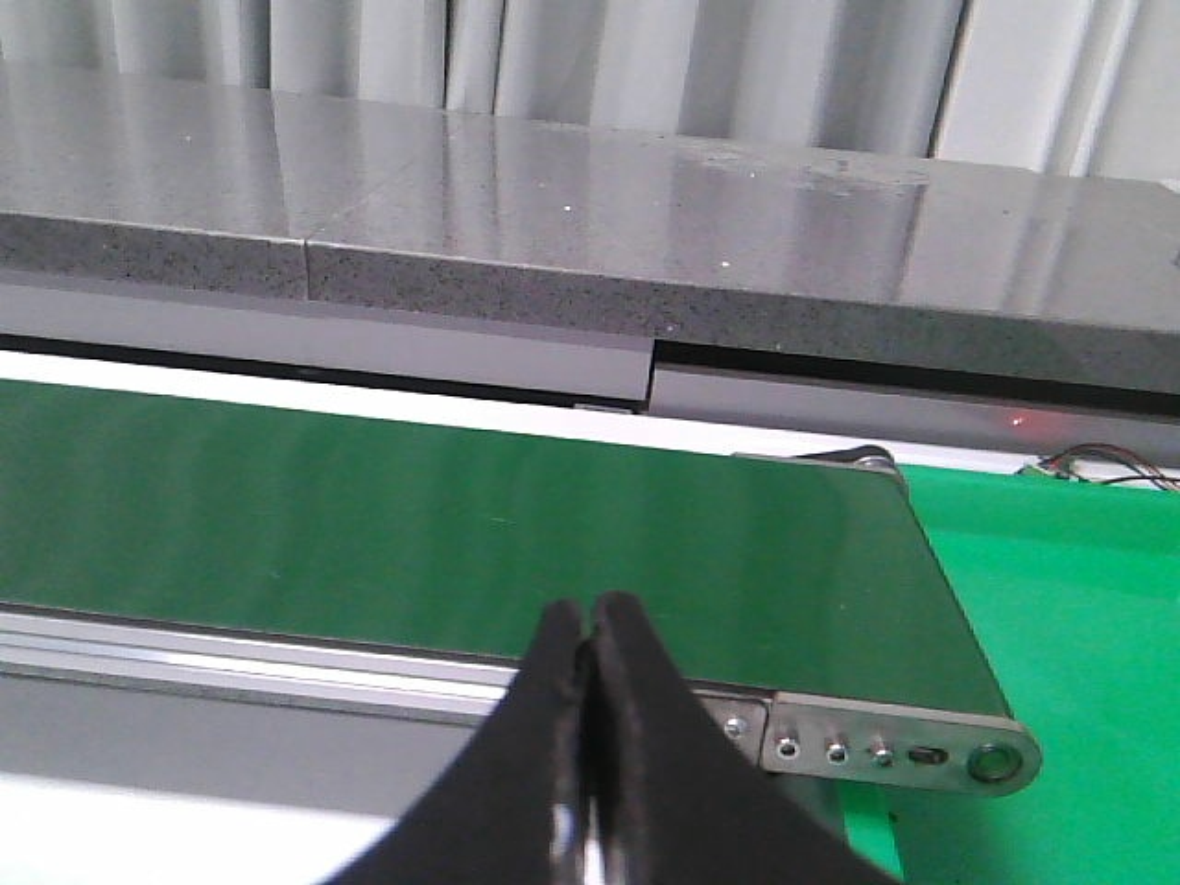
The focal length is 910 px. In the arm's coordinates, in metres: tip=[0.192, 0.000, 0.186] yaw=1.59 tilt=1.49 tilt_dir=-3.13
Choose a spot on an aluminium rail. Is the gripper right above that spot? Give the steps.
Aluminium rail: at (279, 649)
Where the gripper would land: below the image
Error right in the image ≈ -0.092 m
Error up in the image ≈ 0.133 m
Image right, in the arm's axes = (cos(yaw), sin(yaw)) = (cos(1.59), sin(1.59)) = (-0.019, 1.000)
Image up, in the arm's axes = (-sin(yaw), cos(yaw)) = (-1.000, -0.019)
Move = error right · image right + error up · image up = -0.092 · (-0.019, 1.000) + 0.133 · (-1.000, -0.019) = (-0.131, -0.095) m
Goal = tip + move = (0.192, 0.000) + (-0.131, -0.095) = (0.061, -0.095) m
Distance to move = √((-0.131)² + (-0.095)²) = 0.162 m
Lined up (within 0.02 m)? 0.162 ≥ 0.02, so no
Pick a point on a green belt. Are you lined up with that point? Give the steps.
Green belt: at (461, 535)
Where the gripper would land: below the image
Error right in the image ≈ -0.045 m
Error up in the image ≈ 0.197 m
Image right, in the arm's axes = (cos(yaw), sin(yaw)) = (cos(1.59), sin(1.59)) = (-0.019, 1.000)
Image up, in the arm's axes = (-sin(yaw), cos(yaw)) = (-1.000, -0.019)
Move = error right · image right + error up · image up = -0.045 · (-0.019, 1.000) + 0.197 · (-1.000, -0.019) = (-0.196, -0.049) m
Goal = tip + move = (0.192, 0.000) + (-0.196, -0.049) = (-0.004, -0.049) m
Distance to move = √((-0.196)² + (-0.049)²) = 0.202 m
Lined up (within 0.02 m)? 0.202 ≥ 0.02, so no
